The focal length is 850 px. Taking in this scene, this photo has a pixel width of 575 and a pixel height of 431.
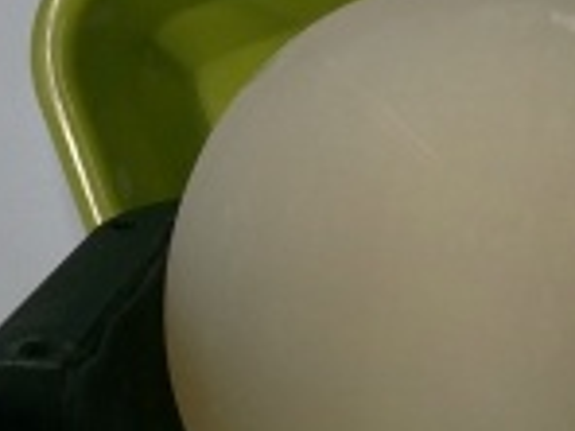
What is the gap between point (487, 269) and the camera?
0.07 m

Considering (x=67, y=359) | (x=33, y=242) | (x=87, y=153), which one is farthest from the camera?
(x=33, y=242)

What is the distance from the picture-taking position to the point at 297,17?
146 millimetres

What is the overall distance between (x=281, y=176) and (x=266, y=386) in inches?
0.73

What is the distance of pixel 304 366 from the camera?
0.241 feet

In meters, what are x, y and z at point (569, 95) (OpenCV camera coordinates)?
(0.023, -0.010, 0.067)

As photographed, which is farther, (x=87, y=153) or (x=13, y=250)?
(x=13, y=250)

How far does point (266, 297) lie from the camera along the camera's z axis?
0.07 meters

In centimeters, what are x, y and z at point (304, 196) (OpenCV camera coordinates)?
(0.2, -0.2, 7.2)

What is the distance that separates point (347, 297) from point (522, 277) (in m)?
0.01

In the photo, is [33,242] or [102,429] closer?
[102,429]

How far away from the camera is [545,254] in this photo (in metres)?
0.07

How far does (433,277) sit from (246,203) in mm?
18

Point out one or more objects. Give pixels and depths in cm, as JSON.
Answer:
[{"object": "round cream-white soap bar", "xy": [499, 304], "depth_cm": 6.7}]

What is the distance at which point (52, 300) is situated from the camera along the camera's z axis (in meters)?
0.08

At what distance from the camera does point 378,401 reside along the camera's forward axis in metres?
0.07

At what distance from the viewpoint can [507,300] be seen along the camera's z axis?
2.64 inches
